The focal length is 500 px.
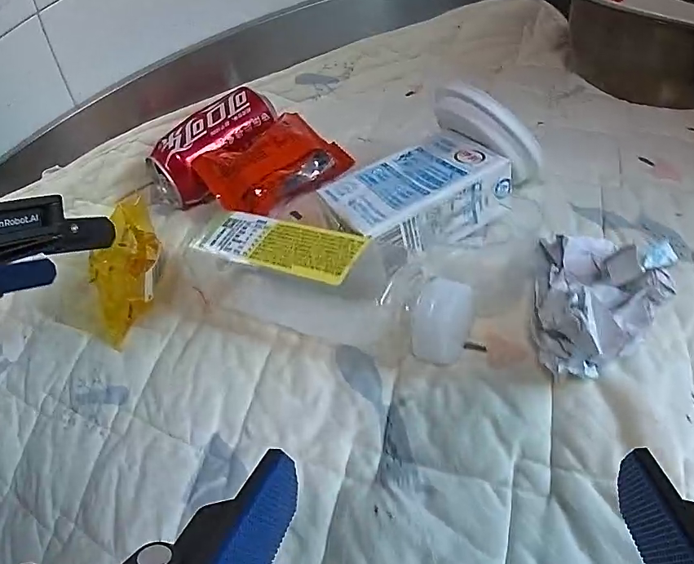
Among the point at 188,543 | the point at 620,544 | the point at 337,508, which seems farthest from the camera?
the point at 337,508

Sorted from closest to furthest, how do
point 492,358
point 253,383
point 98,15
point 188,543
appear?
point 188,543 → point 492,358 → point 253,383 → point 98,15

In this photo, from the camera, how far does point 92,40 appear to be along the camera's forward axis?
1.298 feet

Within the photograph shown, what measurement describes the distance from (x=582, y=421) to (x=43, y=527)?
0.311 metres

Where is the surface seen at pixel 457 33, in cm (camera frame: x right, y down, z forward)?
(11.1, -28.3, 50.8)

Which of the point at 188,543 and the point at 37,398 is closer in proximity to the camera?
the point at 188,543

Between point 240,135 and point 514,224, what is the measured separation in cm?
23.8

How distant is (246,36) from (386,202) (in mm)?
274

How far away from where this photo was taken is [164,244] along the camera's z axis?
0.399 meters

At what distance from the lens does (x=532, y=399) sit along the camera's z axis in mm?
221

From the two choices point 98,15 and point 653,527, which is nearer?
point 653,527

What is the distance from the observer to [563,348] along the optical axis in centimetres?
21.0

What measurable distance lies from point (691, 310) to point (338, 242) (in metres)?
0.196

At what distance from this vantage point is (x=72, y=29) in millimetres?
379

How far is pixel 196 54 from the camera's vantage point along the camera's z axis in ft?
1.412

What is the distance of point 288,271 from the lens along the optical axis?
0.250 metres

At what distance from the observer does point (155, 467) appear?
251 millimetres

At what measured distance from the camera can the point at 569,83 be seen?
0.449m

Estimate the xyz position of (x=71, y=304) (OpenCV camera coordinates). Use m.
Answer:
(-0.236, 0.013, 0.380)

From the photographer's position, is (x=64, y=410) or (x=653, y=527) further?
(x=64, y=410)

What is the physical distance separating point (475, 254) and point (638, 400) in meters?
0.136

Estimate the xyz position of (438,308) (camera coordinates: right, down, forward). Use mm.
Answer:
(42, 12, 227)

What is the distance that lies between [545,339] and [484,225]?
11.6 cm
